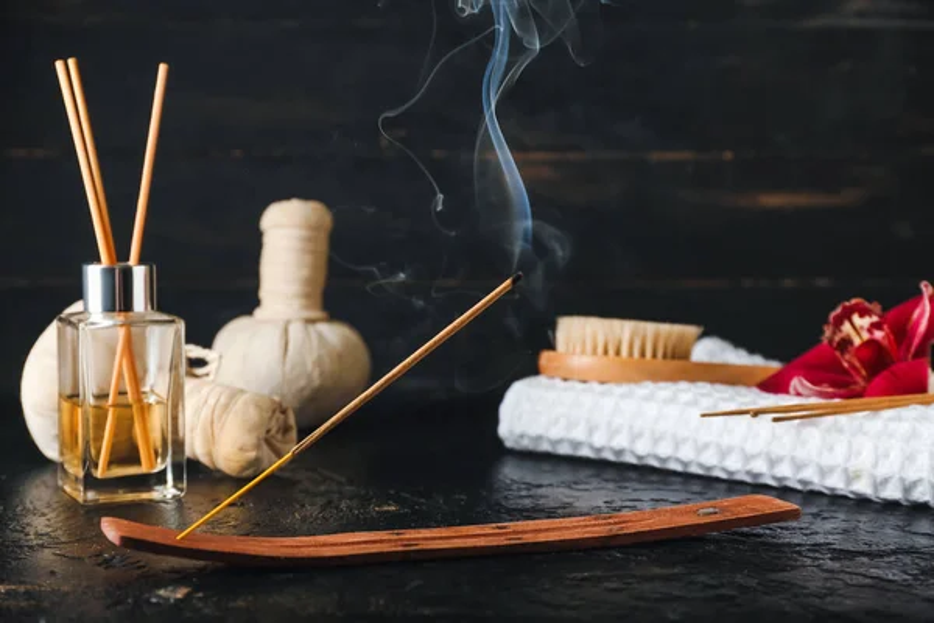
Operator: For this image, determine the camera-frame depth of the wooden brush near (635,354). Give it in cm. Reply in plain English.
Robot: It's roughly 81.3 centimetres from the lens.
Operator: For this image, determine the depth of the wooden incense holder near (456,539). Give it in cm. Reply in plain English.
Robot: It's roughly 61.2 centimetres from the lens.
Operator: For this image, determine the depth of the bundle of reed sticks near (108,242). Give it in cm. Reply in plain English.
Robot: It's roughly 69.2 centimetres from the lens.
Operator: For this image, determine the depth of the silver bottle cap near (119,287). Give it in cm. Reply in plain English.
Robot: It's roughly 68.4 centimetres from the lens.
